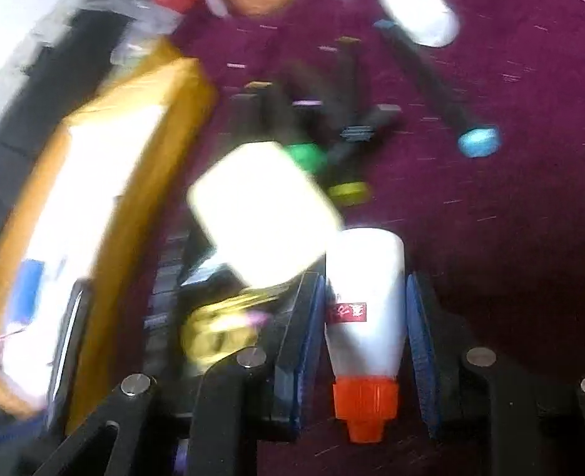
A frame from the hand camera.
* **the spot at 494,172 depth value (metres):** 0.16
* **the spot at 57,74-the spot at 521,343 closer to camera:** spot at 521,343
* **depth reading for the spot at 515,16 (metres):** 0.20
